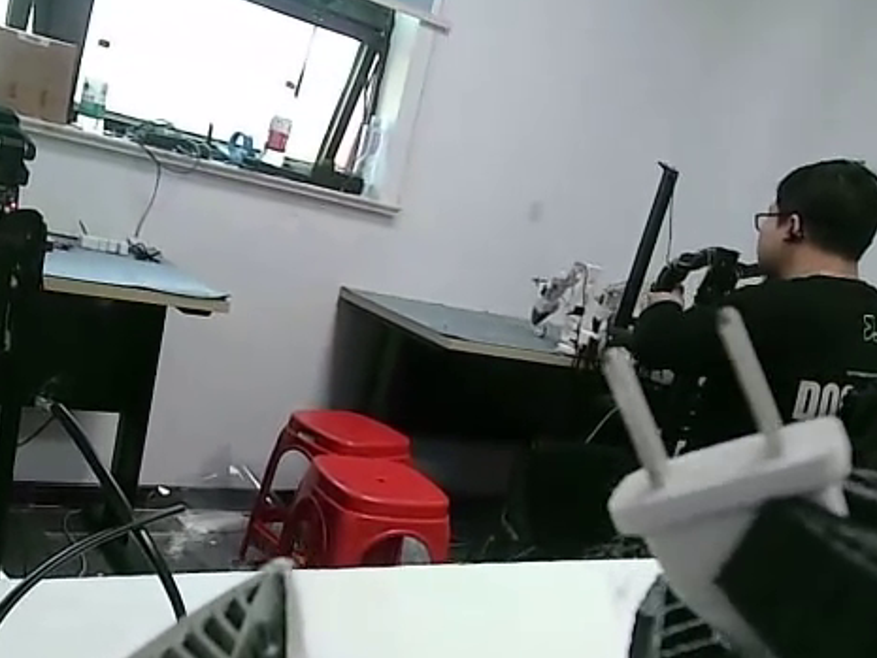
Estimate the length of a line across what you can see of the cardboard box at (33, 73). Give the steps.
Actual size ≈ 11.3 cm
Edge pixels: (27, 115), (39, 35)
Apparent size = √((39 - 27)² + (115 - 35)²) = 81 px
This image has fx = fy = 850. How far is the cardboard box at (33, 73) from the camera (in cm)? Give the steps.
Distance = focal length · actual size / apparent size = 850 · 11.3 / 81 = 118.6 cm
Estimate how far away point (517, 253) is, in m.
1.78
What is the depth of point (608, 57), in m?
1.70
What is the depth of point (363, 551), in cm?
106.9
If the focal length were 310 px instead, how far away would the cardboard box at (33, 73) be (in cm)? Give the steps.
Distance = focal length · actual size / apparent size = 310 · 11.3 / 81 = 43.2 cm
